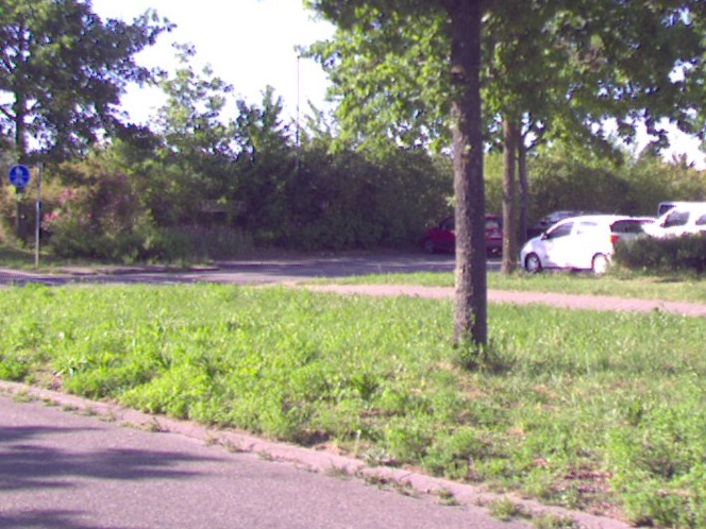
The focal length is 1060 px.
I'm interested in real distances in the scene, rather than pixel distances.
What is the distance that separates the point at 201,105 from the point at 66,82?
9600 millimetres

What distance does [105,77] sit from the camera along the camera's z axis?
113ft

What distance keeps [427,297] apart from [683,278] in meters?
6.05

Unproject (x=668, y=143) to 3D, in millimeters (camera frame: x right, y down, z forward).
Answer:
(5747, -2141, 18940)

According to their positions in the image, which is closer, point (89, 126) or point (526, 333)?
point (526, 333)

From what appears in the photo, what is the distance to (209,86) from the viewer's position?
127ft

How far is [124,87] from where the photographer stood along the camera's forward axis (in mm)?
34652

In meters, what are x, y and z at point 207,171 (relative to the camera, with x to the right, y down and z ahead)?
(-5.04, -3.18, 37.25)

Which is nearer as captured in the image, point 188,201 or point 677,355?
point 677,355

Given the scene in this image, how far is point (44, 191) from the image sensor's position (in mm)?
34621

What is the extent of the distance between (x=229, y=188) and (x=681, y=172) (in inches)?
940

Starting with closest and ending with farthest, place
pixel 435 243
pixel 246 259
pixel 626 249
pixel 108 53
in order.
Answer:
pixel 626 249 → pixel 108 53 → pixel 246 259 → pixel 435 243

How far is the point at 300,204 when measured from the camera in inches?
1510

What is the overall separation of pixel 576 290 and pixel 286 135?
69.2 feet

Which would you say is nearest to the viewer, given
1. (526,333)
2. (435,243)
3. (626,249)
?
(526,333)

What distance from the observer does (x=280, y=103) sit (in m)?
38.8

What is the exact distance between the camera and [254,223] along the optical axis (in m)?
38.3

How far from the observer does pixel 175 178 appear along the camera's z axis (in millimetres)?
37155

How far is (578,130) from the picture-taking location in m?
23.0

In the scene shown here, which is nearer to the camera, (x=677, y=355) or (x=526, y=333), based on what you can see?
(x=677, y=355)

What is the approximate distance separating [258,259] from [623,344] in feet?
86.7

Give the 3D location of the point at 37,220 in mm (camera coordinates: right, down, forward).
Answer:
(-8652, -1217, 29771)

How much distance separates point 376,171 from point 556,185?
9397mm
